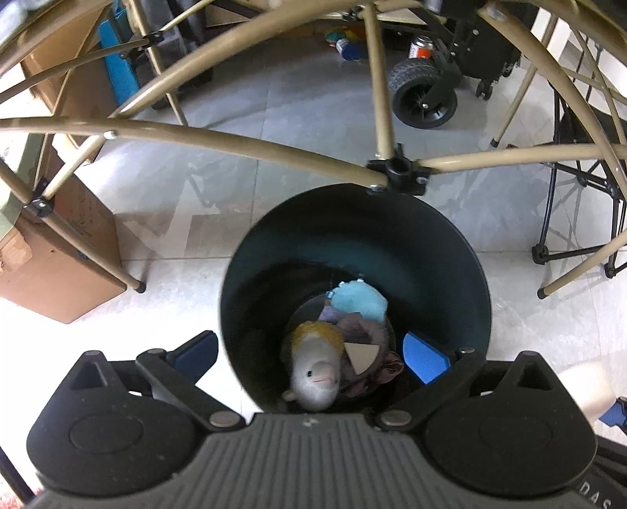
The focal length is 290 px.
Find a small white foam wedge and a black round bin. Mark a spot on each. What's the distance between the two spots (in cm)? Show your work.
Small white foam wedge: pixel (361, 356), depth ~ 33.0 cm
Black round bin: pixel (354, 219), depth ~ 30.0 cm
Difference across the image ~ 15.7 cm
Depth difference = 33.0 - 30.0 = 3.0 cm
Straight-line distance = sqrt(difference across the image**2 + depth difference**2) = sqrt(15.7**2 + 3.0**2) = 16.0 cm
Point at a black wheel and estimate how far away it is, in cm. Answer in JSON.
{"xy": [424, 98], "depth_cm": 56.6}
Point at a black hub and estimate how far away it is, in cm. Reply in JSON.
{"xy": [398, 172], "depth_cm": 20.4}
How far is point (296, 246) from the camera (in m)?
0.320
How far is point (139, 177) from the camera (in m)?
0.633
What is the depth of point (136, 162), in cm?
65.5
